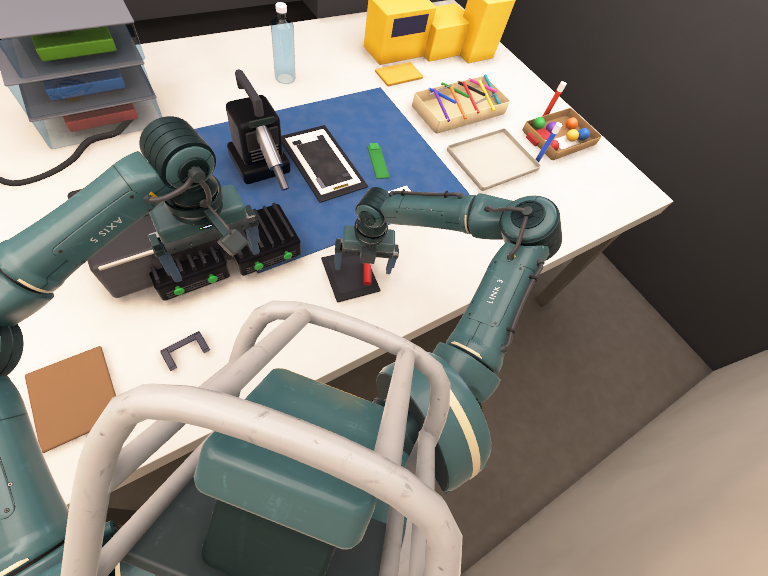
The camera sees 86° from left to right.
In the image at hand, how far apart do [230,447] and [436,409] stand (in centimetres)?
17.6

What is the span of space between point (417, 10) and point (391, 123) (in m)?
0.408

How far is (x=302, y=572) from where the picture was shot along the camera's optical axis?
0.854ft

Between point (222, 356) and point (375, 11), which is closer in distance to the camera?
point (222, 356)

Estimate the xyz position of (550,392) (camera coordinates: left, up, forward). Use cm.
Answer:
(-69.9, -43.9, 172.5)

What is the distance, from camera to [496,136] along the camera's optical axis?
1.346 m

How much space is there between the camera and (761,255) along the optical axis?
1571 mm

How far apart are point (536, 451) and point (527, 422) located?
110mm

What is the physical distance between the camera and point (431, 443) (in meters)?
0.339

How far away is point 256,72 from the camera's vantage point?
1330mm

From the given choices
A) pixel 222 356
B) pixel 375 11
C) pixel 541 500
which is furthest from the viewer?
pixel 541 500

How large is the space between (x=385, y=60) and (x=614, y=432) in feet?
5.554

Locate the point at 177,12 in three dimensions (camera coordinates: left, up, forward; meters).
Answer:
(0.709, 0.946, 1.411)

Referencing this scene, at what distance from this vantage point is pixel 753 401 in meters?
1.216

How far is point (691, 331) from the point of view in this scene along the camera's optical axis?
1.918 m

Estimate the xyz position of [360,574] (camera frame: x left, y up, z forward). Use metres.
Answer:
(0.017, -0.209, 0.300)

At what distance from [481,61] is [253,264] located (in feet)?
4.031

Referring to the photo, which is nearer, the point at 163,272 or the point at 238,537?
the point at 238,537

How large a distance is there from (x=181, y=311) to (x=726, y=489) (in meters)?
1.191

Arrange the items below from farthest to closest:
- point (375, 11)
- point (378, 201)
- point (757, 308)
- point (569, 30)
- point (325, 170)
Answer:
point (569, 30), point (757, 308), point (375, 11), point (325, 170), point (378, 201)

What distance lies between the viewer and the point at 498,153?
51.34 inches

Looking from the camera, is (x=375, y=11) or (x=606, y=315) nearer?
(x=375, y=11)

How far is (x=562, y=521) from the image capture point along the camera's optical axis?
1242 mm
